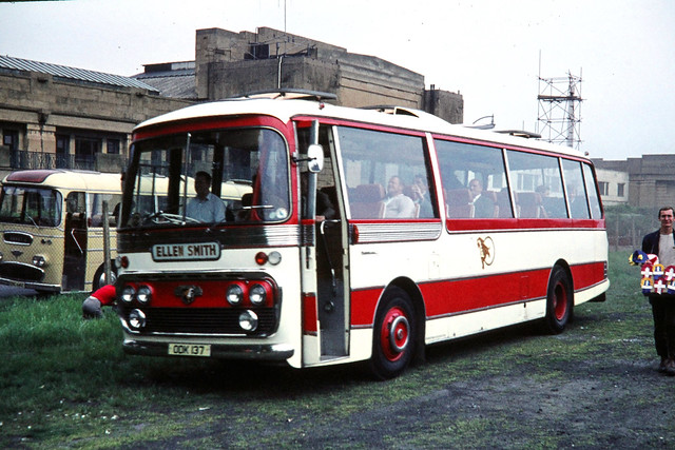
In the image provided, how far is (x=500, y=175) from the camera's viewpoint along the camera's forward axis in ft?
40.8

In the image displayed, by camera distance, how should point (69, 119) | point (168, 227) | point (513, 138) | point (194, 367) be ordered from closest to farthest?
point (168, 227) < point (194, 367) < point (513, 138) < point (69, 119)

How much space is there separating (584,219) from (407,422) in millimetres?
8548

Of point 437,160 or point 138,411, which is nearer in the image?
point 138,411

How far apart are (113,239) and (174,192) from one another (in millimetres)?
10759

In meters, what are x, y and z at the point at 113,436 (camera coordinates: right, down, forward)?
(-1.74, 1.64, 7.03)

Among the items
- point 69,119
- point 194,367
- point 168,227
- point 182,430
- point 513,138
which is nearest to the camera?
point 182,430

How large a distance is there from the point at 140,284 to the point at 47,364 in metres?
1.87

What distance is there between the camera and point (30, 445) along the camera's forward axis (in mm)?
6781

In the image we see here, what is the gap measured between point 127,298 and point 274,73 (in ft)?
161

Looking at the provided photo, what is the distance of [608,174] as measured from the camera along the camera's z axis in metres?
78.4

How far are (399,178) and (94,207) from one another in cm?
1022

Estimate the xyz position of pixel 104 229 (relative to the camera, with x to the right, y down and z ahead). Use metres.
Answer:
(-3.74, 0.07, 14.61)

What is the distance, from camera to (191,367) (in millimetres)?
10375

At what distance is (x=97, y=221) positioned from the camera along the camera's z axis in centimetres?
1847

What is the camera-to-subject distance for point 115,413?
25.8 feet

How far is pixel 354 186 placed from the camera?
30.3 feet

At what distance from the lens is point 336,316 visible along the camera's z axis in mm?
8930

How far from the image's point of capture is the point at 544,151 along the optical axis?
14.1 m

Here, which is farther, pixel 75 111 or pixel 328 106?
pixel 75 111

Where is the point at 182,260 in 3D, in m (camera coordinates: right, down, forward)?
(-1.46, 0.34, 8.60)

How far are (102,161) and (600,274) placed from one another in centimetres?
2945

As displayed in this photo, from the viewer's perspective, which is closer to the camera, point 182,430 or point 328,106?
point 182,430
